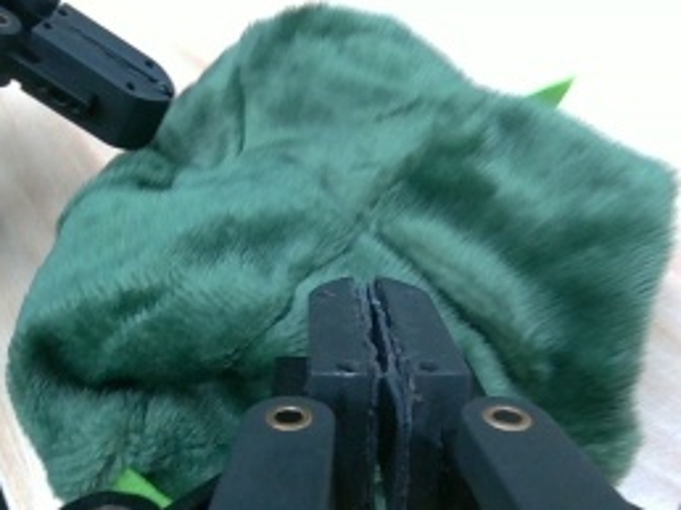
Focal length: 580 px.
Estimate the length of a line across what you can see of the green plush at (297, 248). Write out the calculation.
True size: about 13.0 cm
Edge pixels: (48, 259), (668, 233)
Apparent size = sqrt((668 - 48)^2 + (259 - 233)^2) = 621 px
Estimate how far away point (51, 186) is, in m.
0.26
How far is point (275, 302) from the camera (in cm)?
10.8
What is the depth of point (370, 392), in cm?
7.8
